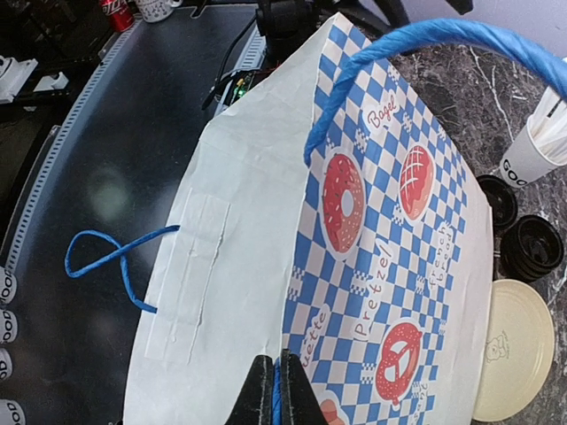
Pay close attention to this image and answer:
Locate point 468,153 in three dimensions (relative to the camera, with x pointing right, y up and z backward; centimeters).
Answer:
(31.8, 9.8, -42.5)

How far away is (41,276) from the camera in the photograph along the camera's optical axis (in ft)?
1.38

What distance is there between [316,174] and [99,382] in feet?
1.48

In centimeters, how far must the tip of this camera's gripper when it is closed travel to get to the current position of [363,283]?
7.6

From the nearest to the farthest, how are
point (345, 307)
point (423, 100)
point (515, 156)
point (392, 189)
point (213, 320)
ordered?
point (345, 307), point (392, 189), point (213, 320), point (515, 156), point (423, 100)

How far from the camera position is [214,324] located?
0.25m

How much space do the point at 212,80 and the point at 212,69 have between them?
0.03 m

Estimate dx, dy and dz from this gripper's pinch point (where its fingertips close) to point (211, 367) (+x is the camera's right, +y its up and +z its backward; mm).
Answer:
(-54, -78, -137)

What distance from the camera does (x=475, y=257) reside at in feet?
0.82

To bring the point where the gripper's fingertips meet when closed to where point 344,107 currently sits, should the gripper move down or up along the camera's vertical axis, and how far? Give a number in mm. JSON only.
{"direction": "up", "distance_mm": 105}

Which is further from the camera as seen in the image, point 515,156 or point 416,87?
point 416,87

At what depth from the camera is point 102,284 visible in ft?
1.33

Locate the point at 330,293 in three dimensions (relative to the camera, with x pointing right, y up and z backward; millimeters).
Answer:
(25, -36, -132)

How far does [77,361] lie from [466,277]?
1.742 feet

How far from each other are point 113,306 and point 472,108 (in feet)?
2.26

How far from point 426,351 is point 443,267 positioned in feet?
0.22

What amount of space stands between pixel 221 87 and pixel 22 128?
551 millimetres

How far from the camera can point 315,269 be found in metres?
0.12

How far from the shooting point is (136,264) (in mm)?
412

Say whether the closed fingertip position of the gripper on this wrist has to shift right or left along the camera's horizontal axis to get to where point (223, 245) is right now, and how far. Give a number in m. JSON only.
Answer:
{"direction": "left", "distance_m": 0.047}

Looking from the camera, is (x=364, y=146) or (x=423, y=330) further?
(x=423, y=330)

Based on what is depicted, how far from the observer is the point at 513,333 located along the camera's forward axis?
12.50 inches

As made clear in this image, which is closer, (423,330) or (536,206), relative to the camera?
(423,330)

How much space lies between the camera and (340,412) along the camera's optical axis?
13.0 cm

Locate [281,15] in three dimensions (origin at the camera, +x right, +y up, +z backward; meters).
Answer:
(0.009, 0.301, -0.395)

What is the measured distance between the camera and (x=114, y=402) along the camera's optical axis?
342 mm

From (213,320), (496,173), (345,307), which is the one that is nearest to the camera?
(345,307)
